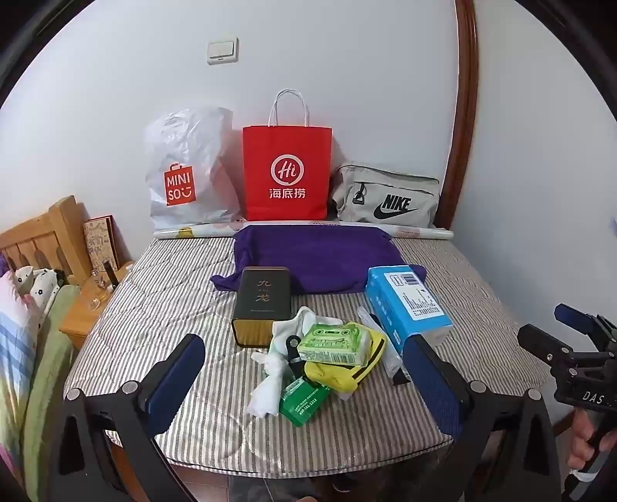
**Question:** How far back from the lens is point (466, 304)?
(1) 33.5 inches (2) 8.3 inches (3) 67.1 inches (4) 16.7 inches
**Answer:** (4) 16.7 inches

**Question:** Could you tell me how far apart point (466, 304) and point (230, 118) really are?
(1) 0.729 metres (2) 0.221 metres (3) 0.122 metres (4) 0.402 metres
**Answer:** (1) 0.729 metres

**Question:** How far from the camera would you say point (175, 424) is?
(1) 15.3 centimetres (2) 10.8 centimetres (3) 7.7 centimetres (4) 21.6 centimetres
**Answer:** (4) 21.6 centimetres

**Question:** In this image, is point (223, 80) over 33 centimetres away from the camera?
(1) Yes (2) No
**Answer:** (1) Yes

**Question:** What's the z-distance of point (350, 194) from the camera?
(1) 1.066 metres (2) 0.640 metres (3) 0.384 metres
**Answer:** (2) 0.640 metres

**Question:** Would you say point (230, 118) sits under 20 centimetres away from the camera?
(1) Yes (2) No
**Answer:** (2) No

